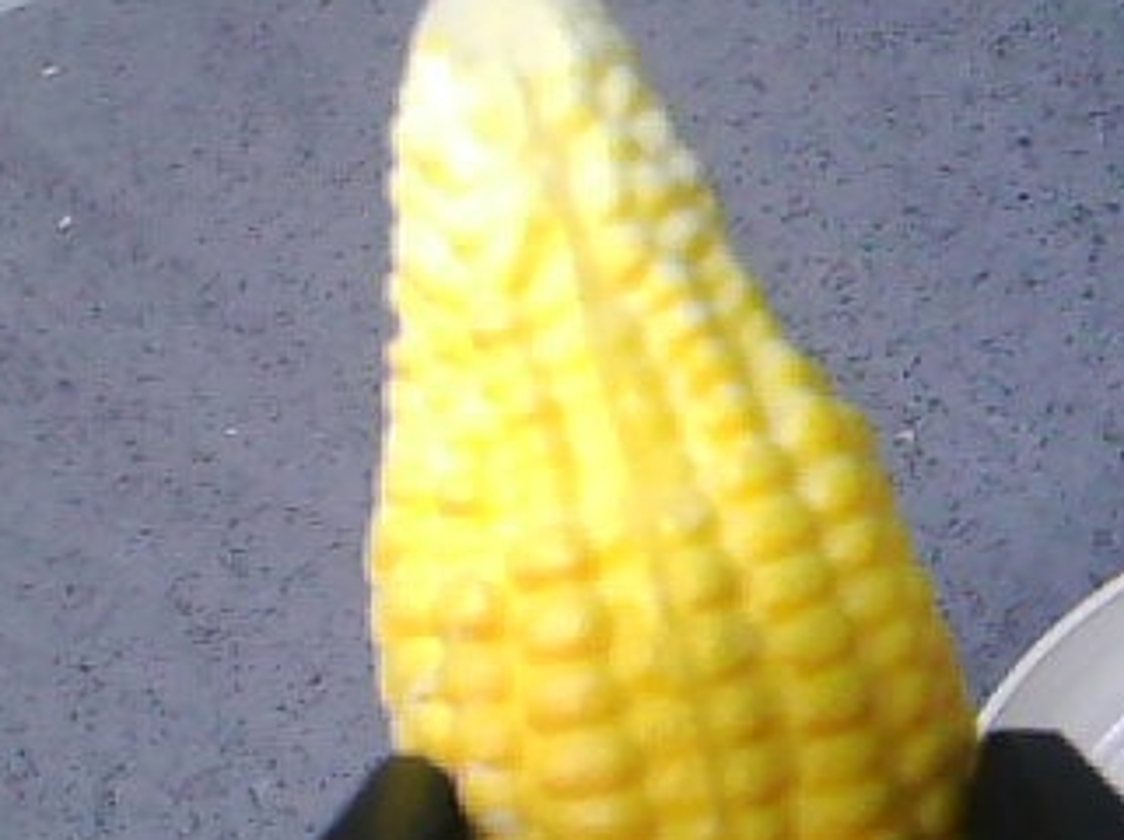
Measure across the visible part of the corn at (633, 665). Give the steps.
Real size ~ 3.4 cm
Edges: (385, 705), (938, 618)
Apparent size = sqrt((938 - 385)**2 + (705 - 618)**2) = 560 px
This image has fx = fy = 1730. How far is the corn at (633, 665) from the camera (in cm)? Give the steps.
Depth = focal length * real size / apparent size = 1730 * 3.4 / 560 = 10.5 cm
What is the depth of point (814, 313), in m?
0.462
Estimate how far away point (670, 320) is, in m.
0.100
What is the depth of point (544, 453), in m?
0.098
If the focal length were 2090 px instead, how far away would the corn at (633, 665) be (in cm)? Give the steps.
Depth = focal length * real size / apparent size = 2090 * 3.4 / 560 = 12.7 cm
